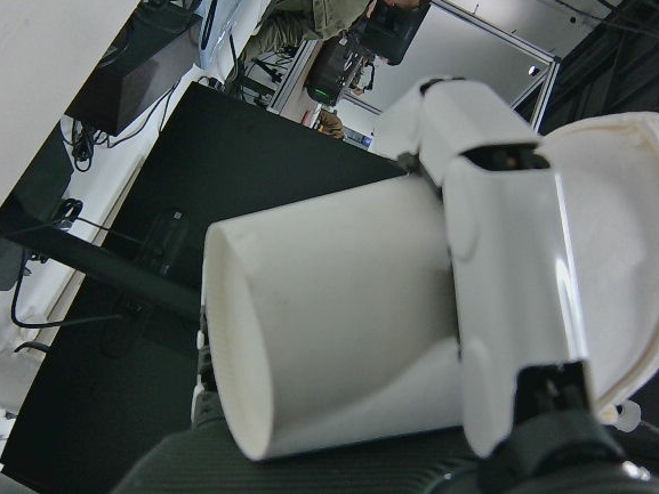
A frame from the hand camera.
From where the picture was taken, the surface at [334, 14] is about 1.88 m away.
The surface at [544, 297] has a depth from the camera of 0.08 m.
The surface at [544, 297] lies at a distance from the surface at [129, 273] of about 0.53 m.
